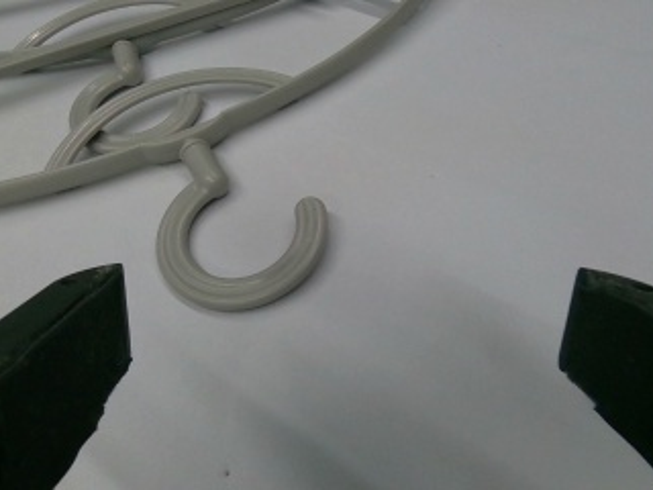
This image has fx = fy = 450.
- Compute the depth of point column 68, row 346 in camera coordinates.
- 6.6 cm
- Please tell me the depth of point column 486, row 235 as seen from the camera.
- 16.9 cm
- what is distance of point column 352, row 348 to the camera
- 14.3 cm
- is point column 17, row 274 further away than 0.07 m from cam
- Yes
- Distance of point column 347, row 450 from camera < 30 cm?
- Yes
